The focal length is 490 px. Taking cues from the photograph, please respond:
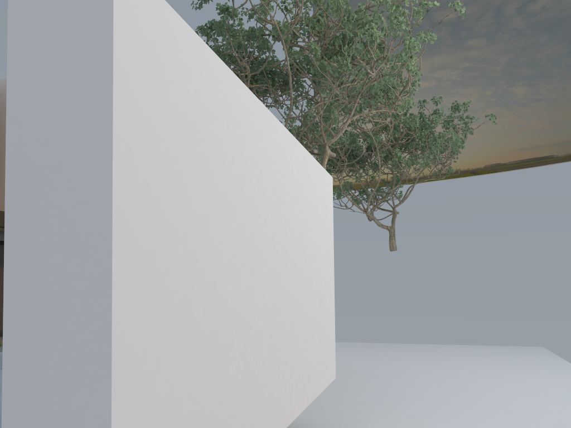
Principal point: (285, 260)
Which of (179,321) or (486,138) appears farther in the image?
(486,138)

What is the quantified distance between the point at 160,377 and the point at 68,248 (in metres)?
0.64

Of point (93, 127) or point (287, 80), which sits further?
point (287, 80)

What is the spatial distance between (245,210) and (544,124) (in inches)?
640

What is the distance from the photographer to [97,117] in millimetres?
1802

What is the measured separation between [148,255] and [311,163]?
307 centimetres

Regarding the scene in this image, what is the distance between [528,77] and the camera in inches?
650

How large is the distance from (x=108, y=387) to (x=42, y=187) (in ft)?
2.60

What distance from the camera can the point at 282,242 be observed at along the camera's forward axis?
149 inches

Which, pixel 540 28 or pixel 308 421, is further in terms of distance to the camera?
pixel 540 28

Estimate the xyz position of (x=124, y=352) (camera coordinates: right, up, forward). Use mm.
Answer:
(-595, -339, 1813)

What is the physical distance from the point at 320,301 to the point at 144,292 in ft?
10.6

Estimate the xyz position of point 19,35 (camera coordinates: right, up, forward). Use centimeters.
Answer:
(-104, 88, 192)

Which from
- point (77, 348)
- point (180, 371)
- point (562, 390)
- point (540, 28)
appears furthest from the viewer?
point (540, 28)

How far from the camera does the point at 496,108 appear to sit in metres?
17.2

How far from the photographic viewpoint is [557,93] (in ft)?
52.0

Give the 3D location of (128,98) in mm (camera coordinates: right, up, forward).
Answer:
(-599, 619, 1880)

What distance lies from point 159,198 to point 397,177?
13349 millimetres

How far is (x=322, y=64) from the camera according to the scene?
7.00m

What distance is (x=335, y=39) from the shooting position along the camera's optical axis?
24.2 feet

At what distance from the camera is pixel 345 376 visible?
9.18 m

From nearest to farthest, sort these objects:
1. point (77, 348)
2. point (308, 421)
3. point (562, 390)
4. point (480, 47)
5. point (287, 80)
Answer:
1. point (77, 348)
2. point (308, 421)
3. point (562, 390)
4. point (287, 80)
5. point (480, 47)

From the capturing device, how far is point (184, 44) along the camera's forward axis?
233 centimetres
